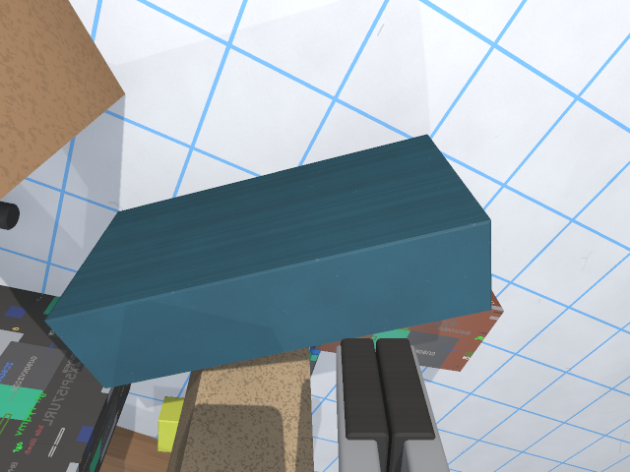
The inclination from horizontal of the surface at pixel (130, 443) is 90°.
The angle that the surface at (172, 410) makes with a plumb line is 0°.
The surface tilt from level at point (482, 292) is 0°.
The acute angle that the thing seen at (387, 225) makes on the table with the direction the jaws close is 13°.
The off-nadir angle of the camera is 35°.
